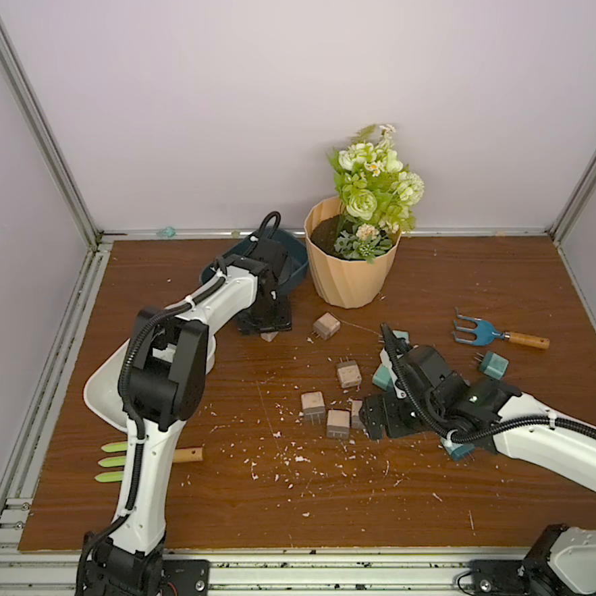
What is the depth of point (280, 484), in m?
0.848
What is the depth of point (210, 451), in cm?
88.9
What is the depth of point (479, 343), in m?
1.026
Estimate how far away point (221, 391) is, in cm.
96.6
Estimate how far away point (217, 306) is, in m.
0.671
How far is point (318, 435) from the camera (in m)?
0.904
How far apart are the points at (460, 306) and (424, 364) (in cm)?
47.3
